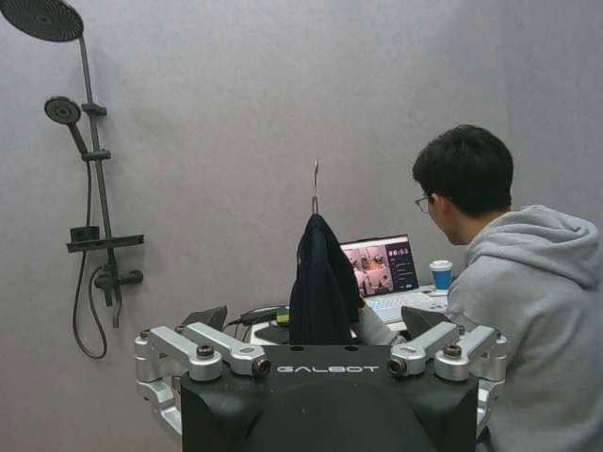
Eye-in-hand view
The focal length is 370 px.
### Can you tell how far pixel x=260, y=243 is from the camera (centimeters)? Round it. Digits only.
166

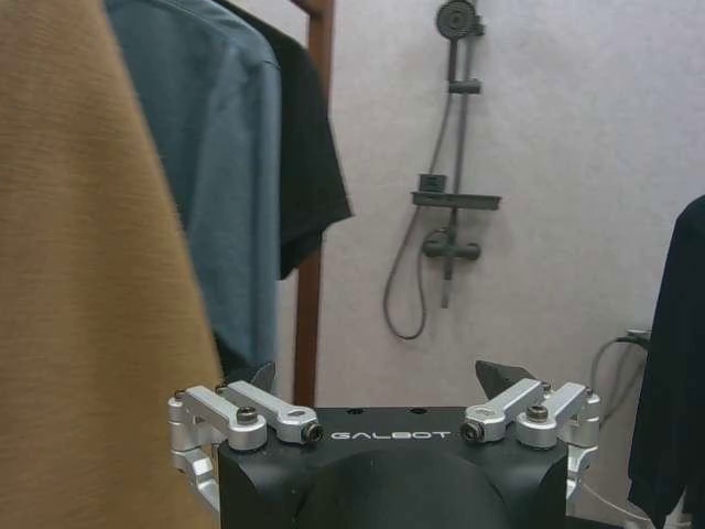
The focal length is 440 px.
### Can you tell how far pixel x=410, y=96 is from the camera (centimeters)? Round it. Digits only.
150

